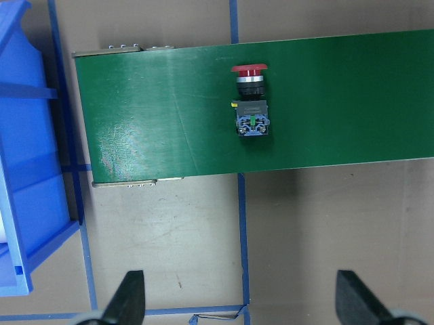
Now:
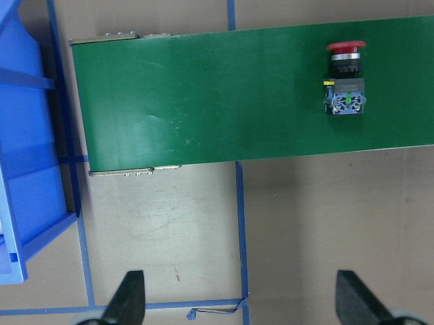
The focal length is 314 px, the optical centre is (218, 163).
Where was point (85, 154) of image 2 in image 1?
[88, 163]
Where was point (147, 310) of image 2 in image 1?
[149, 315]
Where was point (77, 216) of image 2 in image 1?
[80, 224]
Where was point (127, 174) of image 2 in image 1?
[130, 185]
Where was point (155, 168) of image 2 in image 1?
[158, 179]
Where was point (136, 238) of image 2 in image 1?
[139, 246]
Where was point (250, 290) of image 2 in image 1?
[251, 297]
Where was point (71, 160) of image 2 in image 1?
[74, 169]
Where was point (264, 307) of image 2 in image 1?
[264, 313]
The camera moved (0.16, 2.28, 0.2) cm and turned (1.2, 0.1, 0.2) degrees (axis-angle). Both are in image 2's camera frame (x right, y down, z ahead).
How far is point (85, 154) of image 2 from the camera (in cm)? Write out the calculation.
Same point in image 1: (88, 163)
Lens distortion: small
Without the rotation = (88, 163) rotated by (-1.2, -0.1, -0.2) degrees = (87, 170)
Disparity in y = 170 − 154 = 16 px
Pixels from centre = 170 − 163 = 7 px
Depth = (focal length × move down − pixels from centre × move ahead) / disparity = (314 × 2.28 − 7 × 0.2) / 16 = (715.92 − 1.4) / 16 = 714.52 / 16 = 44.7 cm
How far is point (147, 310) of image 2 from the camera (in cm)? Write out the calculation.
Same point in image 1: (149, 315)
Lens distortion: small
Without the rotation = (149, 315) rotated by (-1.2, -0.1, -0.2) degrees = (148, 324)
Disparity in y = 324 − 310 = 14 px
Pixels from centre = 324 − 163 = 161 px
Depth = (focal length × move down − pixels from centre × move ahead) / disparity = (314 × 2.28 − 161 × 0.2) / 14 = (715.92 − 32.2) / 14 = 683.72 / 14 = 48.8 cm
